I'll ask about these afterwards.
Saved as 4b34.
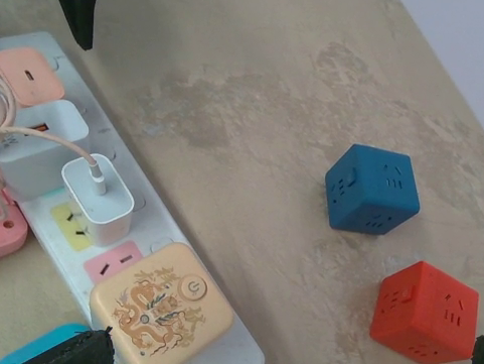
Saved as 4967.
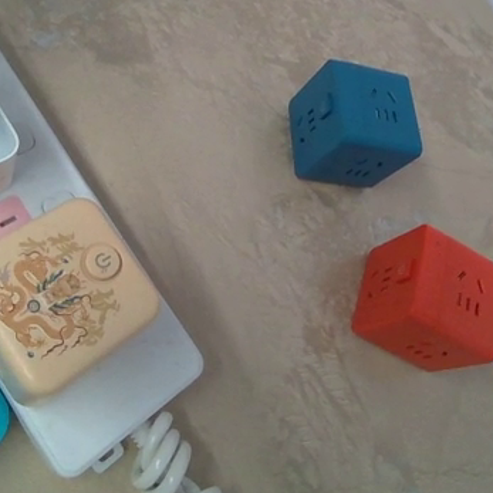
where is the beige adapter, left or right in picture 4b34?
left

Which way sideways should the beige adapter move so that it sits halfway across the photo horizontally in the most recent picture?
right

